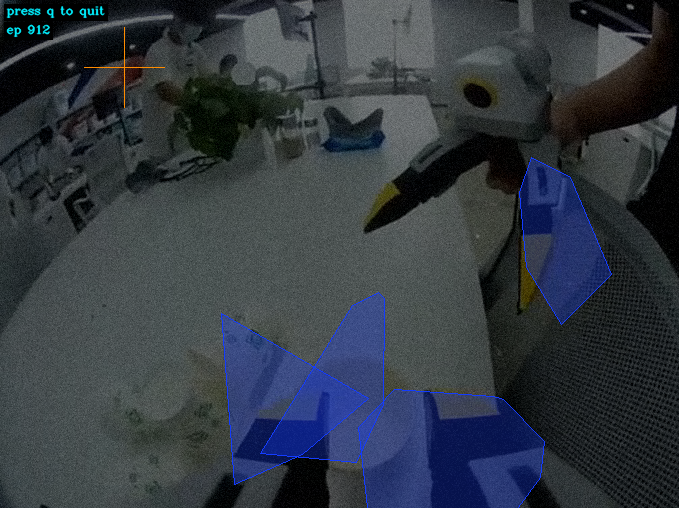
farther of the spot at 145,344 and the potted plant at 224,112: the potted plant at 224,112
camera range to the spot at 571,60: 263.3 centimetres
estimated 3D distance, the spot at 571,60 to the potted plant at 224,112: 524.7 centimetres
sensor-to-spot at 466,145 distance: 22.0 centimetres
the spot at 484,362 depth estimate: 24.4 centimetres
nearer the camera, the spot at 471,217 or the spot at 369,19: the spot at 471,217
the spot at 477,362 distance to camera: 24.6 centimetres
